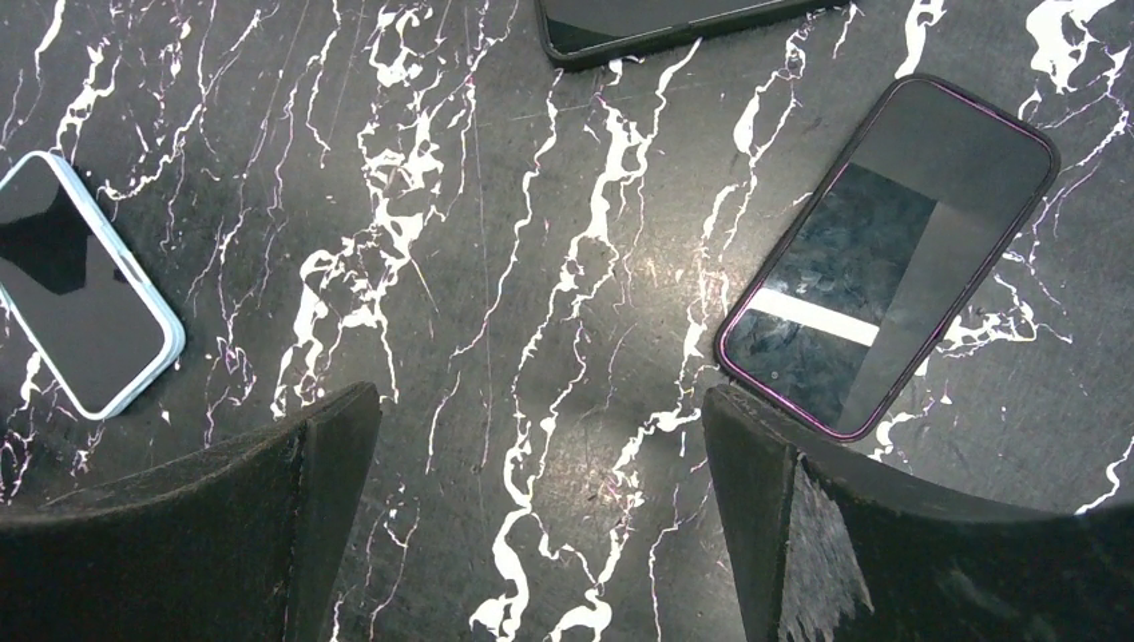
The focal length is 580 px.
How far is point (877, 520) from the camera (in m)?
0.07
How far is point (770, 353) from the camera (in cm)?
24.9
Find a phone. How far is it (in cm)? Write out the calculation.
Location: (887, 250)
Endpoints: (809, 200), (961, 307)
Span in the image = sqrt((961 - 809)^2 + (307 - 200)^2) = 186 px
Actual span ≈ 7.5 cm
Depth = focal length * actual span / span in the image = 580 * 7.5 / 186 = 23.4 cm
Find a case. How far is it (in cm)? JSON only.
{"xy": [76, 190], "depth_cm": 32.3}
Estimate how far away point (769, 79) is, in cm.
26.4
